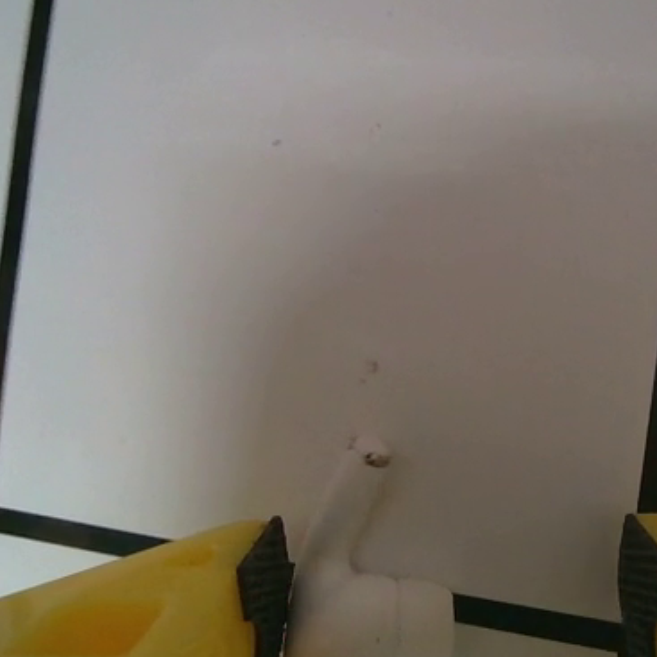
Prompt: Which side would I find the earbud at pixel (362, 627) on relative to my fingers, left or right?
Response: Left.

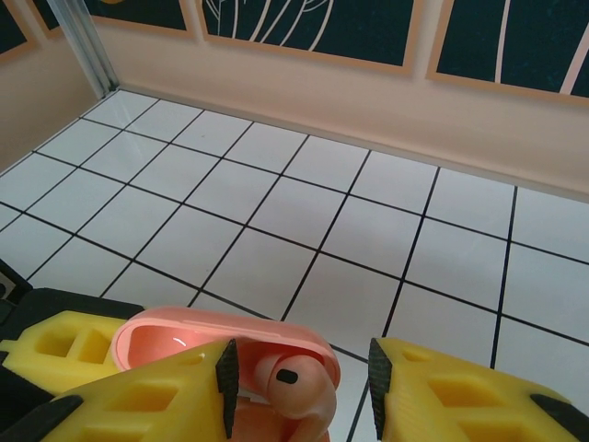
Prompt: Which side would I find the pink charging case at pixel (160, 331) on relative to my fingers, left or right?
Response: Left.

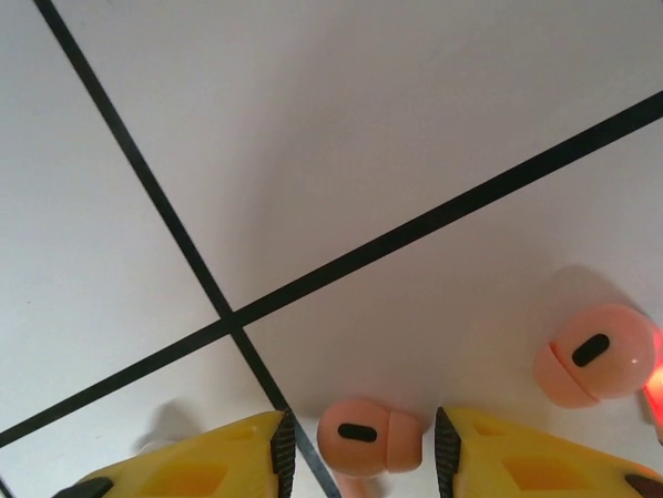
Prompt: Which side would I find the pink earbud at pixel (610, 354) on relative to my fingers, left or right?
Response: Right.

